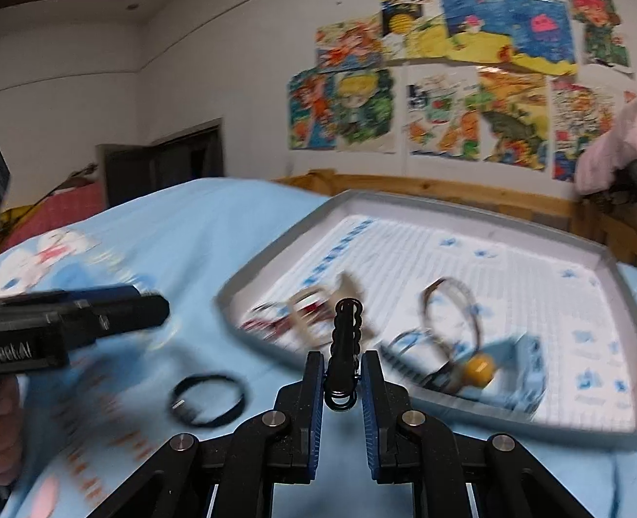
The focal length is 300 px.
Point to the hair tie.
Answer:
[207, 399]

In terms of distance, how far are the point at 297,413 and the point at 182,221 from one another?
13.12 inches

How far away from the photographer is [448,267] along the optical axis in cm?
27.4

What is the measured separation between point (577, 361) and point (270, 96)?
1476mm

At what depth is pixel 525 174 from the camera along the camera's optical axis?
32.41 inches

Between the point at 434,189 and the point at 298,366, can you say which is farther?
the point at 434,189

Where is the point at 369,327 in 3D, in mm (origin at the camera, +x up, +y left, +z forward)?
(-49, -37, 212)

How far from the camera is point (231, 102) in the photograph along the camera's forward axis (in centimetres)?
141.9

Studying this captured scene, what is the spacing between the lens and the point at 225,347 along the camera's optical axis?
0.725 ft

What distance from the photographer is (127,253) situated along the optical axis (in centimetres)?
29.9

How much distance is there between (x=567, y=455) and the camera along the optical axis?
0.089 metres

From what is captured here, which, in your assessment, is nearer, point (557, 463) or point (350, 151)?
point (557, 463)

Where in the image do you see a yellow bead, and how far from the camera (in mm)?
(477, 368), 136 mm

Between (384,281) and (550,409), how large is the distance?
17.6 cm

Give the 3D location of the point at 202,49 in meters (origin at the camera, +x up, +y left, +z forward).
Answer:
(1.298, 0.732, 1.419)

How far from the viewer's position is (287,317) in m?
0.242

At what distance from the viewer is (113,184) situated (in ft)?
4.417

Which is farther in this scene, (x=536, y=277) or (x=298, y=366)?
(x=536, y=277)

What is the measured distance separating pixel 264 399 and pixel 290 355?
34 mm

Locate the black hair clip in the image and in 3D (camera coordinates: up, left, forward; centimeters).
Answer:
[346, 341], at (-3.4, -1.2, 12.1)
